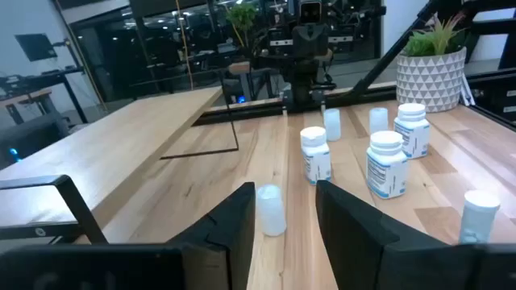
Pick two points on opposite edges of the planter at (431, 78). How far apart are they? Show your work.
Physical size ~ 12.0 cm
Edges: (431, 56), (431, 111)
Apparent size = 111 - 56 = 55 px
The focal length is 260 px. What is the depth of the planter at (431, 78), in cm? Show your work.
Depth = focal length * physical size / apparent size = 260 * 12.0 / 55 = 56.7 cm
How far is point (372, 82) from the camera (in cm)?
71.3
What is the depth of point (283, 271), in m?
0.286
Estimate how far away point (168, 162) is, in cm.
60.9
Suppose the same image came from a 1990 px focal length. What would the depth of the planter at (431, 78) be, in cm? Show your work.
Depth = focal length * physical size / apparent size = 1990 * 12.0 / 55 = 434.2 cm
